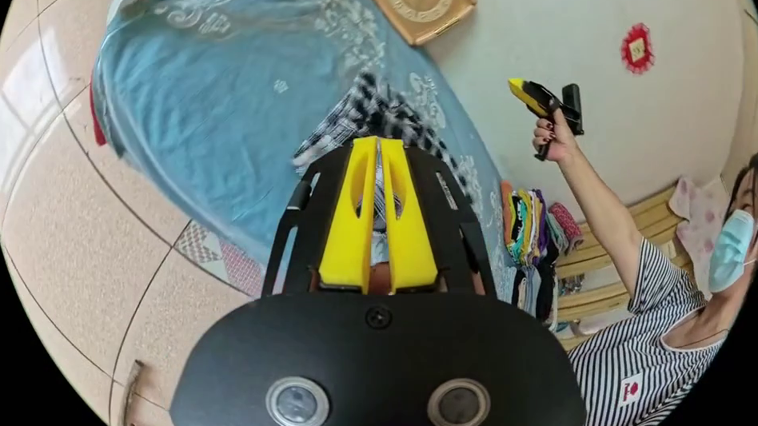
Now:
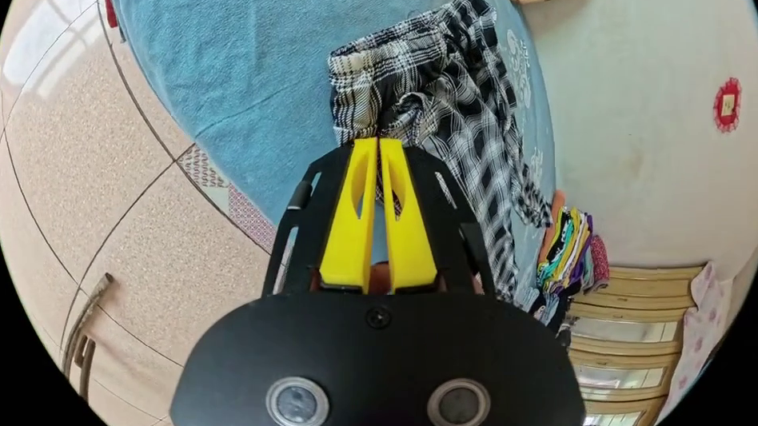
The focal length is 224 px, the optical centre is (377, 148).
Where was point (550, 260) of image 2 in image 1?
[515, 239]
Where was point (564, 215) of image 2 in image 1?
[515, 198]
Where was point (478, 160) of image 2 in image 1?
hidden
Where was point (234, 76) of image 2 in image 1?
[247, 187]
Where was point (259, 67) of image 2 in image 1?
[258, 179]
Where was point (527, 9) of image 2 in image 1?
[426, 46]
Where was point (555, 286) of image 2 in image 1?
[530, 258]
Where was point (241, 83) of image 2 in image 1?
[251, 190]
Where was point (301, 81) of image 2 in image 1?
[279, 179]
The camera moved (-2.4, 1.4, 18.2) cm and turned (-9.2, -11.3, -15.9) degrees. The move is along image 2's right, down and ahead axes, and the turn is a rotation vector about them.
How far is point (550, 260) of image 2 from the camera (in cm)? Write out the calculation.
In image 1: (515, 239)
Lens distortion: too large to triangulate
Depth by eye ≈ 88.8 cm
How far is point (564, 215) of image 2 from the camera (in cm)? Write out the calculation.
In image 1: (515, 198)
Lens distortion: too large to triangulate
Depth by eye ≈ 100.4 cm
